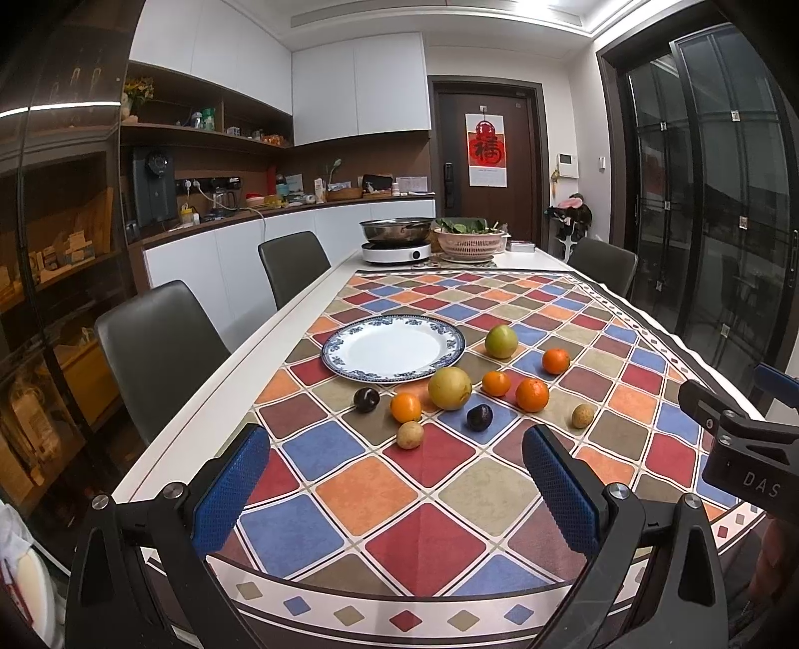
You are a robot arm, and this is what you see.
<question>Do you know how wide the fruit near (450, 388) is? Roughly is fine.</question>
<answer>Roughly 2 in.</answer>
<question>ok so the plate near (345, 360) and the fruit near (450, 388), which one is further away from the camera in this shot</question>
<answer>the plate</answer>
